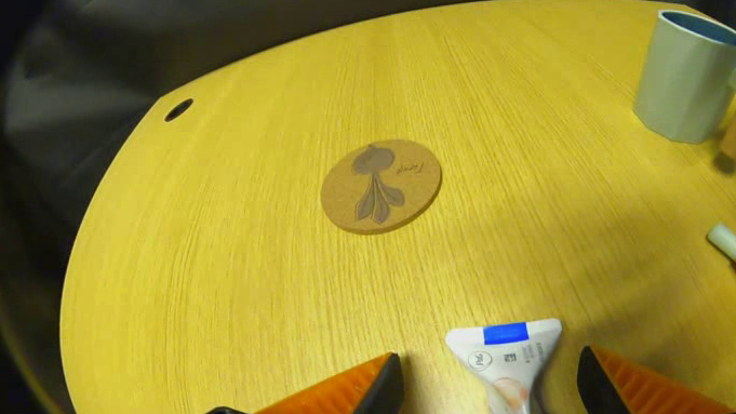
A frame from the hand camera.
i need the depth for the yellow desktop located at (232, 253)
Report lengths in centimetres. The yellow desktop located at (232, 253) is at a depth of 20.3cm.
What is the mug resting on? the yellow wooden tabletop
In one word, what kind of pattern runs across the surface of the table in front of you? woodgrain
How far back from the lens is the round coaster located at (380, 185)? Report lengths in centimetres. In this image, the depth of the round coaster located at (380, 185) is roughly 19.8cm.
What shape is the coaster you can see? The coaster is round.
